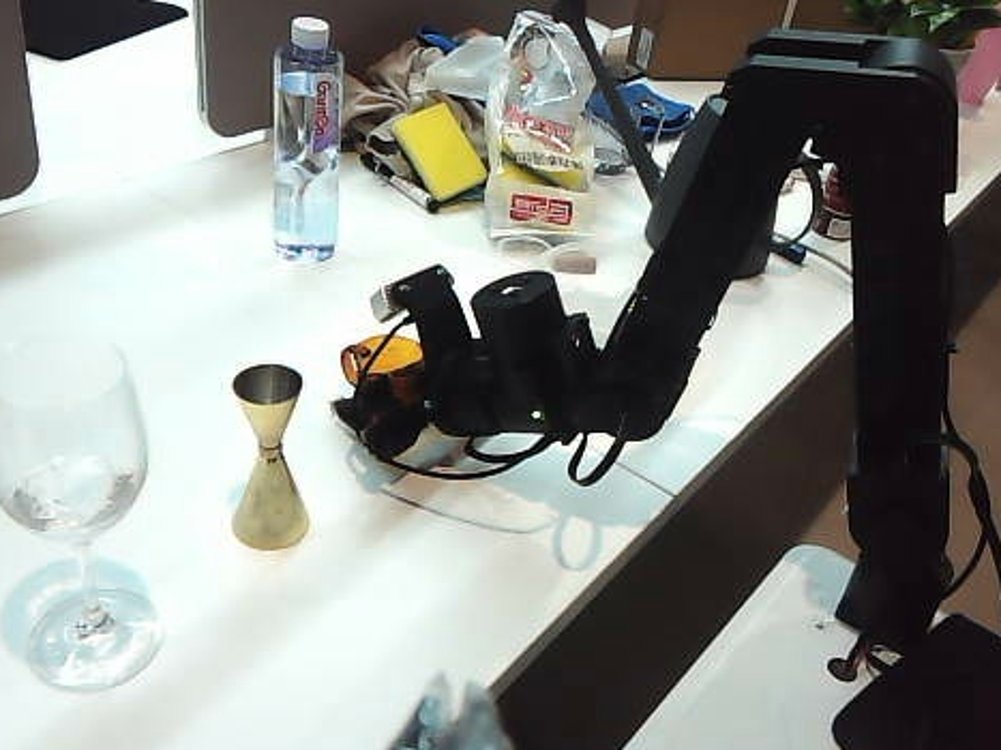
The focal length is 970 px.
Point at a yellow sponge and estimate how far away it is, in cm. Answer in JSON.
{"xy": [434, 144], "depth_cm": 112.1}
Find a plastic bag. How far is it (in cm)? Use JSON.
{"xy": [539, 140], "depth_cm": 109.8}
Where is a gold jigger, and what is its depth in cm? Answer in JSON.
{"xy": [273, 515], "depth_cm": 66.4}
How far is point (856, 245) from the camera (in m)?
0.544
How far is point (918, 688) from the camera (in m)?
0.646
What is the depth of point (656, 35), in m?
1.598
